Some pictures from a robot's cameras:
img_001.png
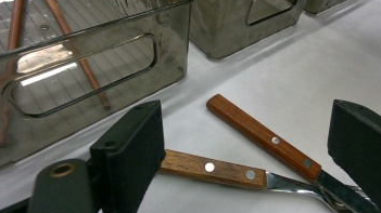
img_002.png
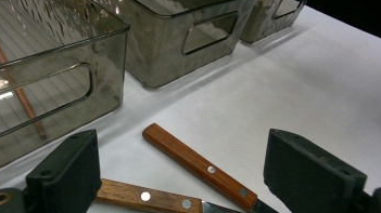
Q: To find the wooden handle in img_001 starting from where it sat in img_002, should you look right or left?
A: right
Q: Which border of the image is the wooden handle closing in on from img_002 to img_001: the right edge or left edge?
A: right edge
